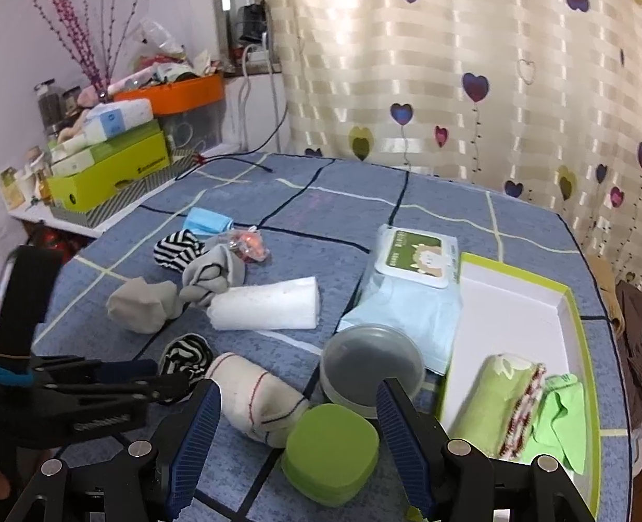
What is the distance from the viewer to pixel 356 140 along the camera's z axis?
0.66 m

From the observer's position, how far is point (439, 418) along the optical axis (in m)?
0.19

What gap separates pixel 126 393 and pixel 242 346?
0.13 meters

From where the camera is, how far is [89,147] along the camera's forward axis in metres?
0.51

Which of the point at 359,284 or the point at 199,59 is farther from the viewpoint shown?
the point at 199,59

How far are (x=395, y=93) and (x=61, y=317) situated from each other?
67.9 cm

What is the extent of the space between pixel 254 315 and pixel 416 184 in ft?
1.38

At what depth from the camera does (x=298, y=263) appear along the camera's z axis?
37.8 cm

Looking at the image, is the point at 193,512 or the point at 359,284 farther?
the point at 359,284

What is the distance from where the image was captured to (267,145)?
0.84 meters

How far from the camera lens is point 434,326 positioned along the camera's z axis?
0.770ft

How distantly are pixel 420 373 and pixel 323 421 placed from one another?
72mm

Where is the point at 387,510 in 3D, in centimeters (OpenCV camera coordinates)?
(4.9, 16.3, 16.3)

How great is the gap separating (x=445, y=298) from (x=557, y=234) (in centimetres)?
39.5

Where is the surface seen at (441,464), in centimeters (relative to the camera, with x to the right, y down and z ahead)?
(3.2, 5.1, 6.6)

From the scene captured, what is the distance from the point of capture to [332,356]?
20.7cm

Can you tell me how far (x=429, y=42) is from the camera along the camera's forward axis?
51.1cm

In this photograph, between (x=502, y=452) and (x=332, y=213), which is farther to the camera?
(x=332, y=213)

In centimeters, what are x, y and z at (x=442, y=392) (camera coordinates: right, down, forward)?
(9.4, 9.6, 21.6)

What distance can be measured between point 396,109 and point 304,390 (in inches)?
21.85

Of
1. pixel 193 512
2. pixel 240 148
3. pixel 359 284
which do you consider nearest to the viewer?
pixel 193 512

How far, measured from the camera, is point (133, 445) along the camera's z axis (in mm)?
64

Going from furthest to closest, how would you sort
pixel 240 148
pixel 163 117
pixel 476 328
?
pixel 240 148 → pixel 163 117 → pixel 476 328
